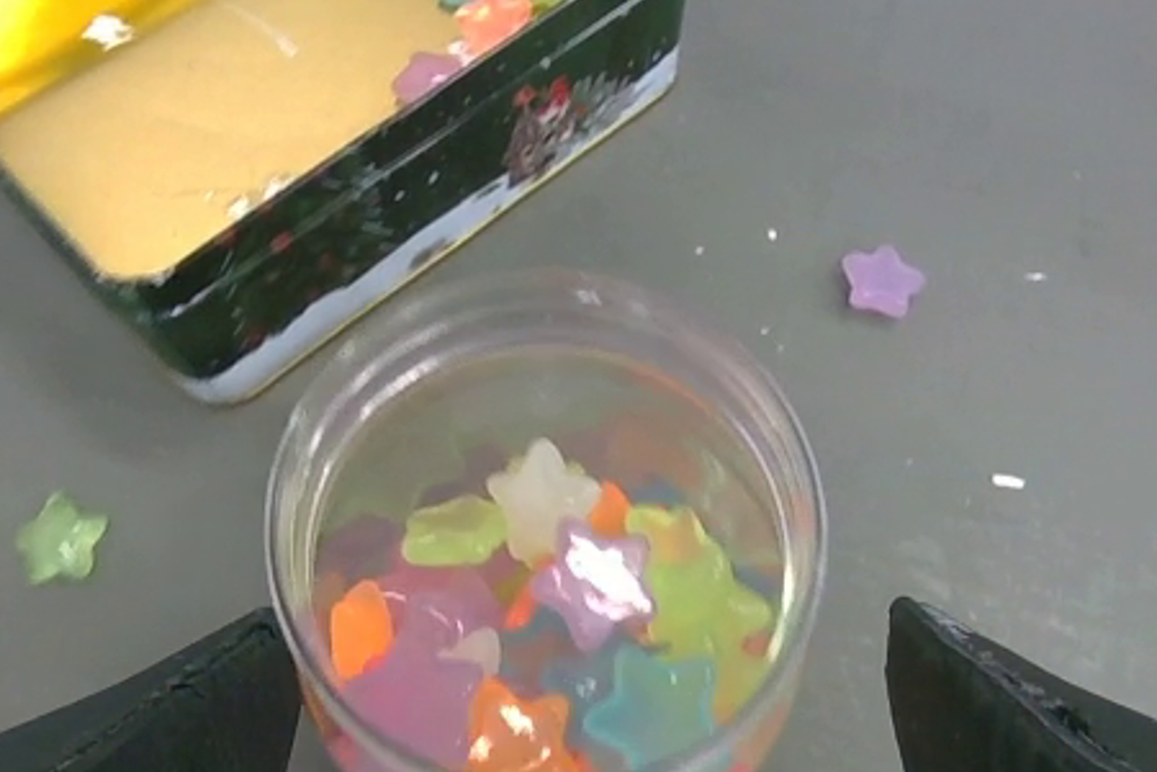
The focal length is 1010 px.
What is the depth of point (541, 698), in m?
0.152
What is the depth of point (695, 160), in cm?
28.2
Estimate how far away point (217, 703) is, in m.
0.117
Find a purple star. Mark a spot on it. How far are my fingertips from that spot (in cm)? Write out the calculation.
Where the fingertips would meet: at (590, 630), depth ≈ 14.9 cm
Purple star: at (883, 279), depth ≈ 26.9 cm
Ahead = object depth − fingertip depth = 26.9 − 14.9 = 12.0 cm
Right of the fingertips ≈ 7.9 cm
Down from the fingertips ≈ -7.8 cm
Straight-line distance = √(ahead² + right² + down²) = √(12.0² + 7.9² + (-7.8)²) = 16.3 cm
